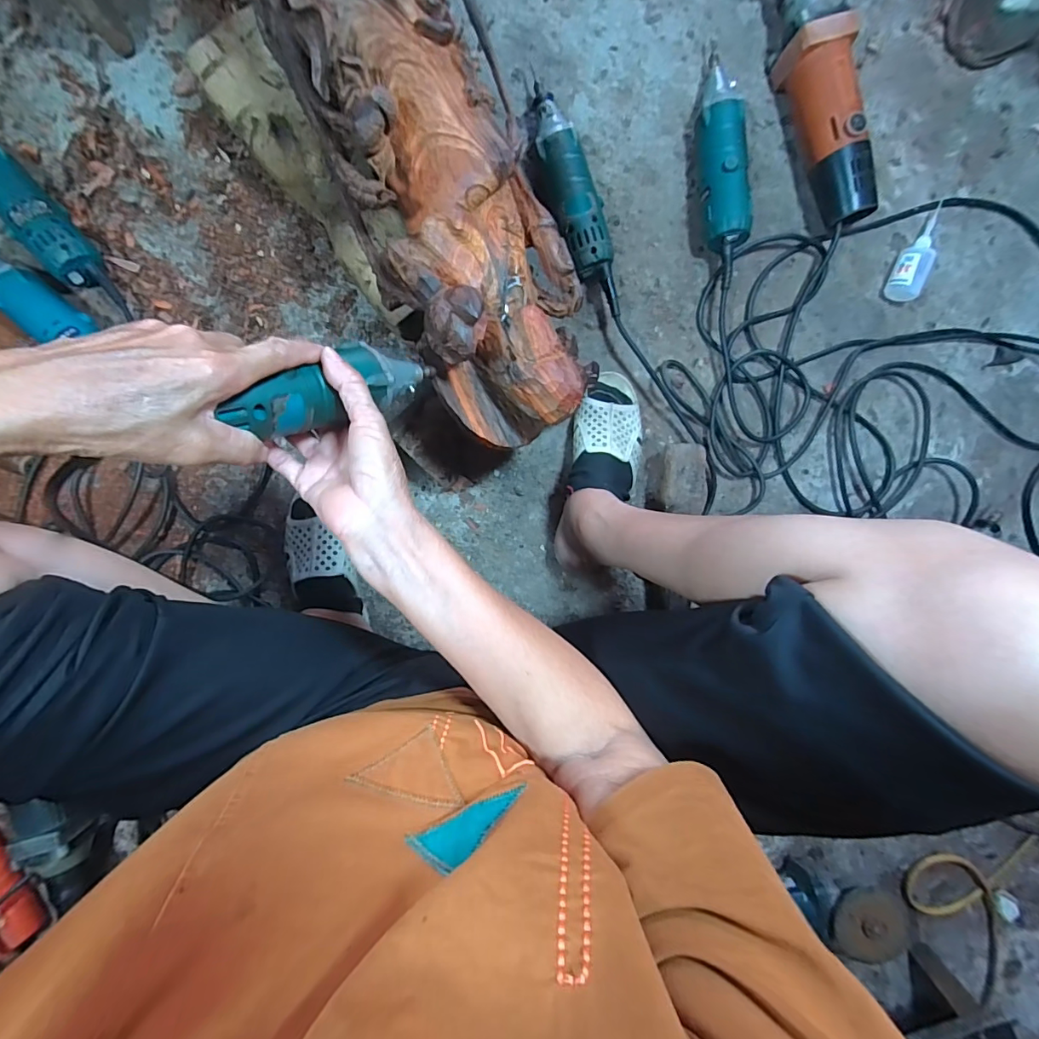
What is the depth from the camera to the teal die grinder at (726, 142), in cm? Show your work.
Edges: (712, 55), (726, 248)
Physical size parallel to the image plane ≈ 22.3 cm
Apparent size = √((726 − 712)² + (248 − 55)²) = 194 px
Focal length ≈ 480 px
Distance = focal length × physical size / apparent size = 480 × 22.3 / 194 = 55.2 cm
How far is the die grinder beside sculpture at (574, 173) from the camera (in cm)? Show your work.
Edges: (533, 84), (603, 286)
Physical size parallel to the image plane ≈ 24.5 cm
Apparent size = √((603 − 533)² + (286 − 84)²) = 214 px
Distance = focal length × physical size / apparent size = 480 × 24.5 / 214 = 55.0 cm
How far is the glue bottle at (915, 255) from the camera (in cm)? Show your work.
Edges: (940, 202), (893, 303)
Physical size parallel to the image plane ≈ 13.5 cm
Apparent size = √((940 − 893)² + (303 − 202)²) = 111 px
Distance = focal length × physical size / apparent size = 480 × 13.5 / 111 = 58.4 cm
